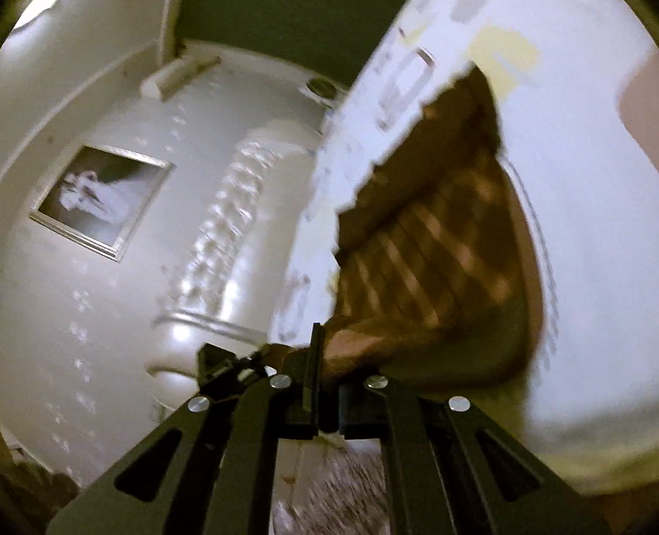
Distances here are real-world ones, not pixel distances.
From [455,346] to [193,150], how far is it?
6.930ft

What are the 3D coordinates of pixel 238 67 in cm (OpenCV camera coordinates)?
(-106.4, -231.6, 225.3)

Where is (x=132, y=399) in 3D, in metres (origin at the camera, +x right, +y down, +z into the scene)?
(-1.076, 0.721, 0.996)

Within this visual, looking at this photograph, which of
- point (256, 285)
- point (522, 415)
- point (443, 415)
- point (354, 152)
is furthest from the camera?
point (256, 285)

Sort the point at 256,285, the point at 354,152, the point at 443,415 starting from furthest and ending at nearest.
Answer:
1. the point at 256,285
2. the point at 354,152
3. the point at 443,415

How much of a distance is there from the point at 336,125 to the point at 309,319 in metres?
1.197

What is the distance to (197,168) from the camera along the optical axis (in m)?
1.637

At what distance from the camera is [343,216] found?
0.573 meters

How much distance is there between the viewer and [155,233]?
1.386 m

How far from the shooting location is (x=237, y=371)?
0.361m

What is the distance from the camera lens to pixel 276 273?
123.5 centimetres

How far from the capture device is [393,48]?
2.528ft

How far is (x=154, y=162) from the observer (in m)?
1.530

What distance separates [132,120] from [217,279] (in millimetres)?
1868

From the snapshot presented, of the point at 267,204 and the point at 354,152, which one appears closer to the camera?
the point at 354,152

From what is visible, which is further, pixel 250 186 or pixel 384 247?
pixel 250 186

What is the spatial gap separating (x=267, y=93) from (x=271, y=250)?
76.02 inches

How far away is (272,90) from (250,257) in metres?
2.016

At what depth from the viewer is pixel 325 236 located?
81.7cm

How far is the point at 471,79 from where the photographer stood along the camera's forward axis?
0.255 m

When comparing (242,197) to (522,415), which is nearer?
(522,415)

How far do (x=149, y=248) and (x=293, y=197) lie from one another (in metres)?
0.952

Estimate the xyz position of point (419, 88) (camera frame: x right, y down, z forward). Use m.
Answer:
(0.194, -0.387, 0.446)
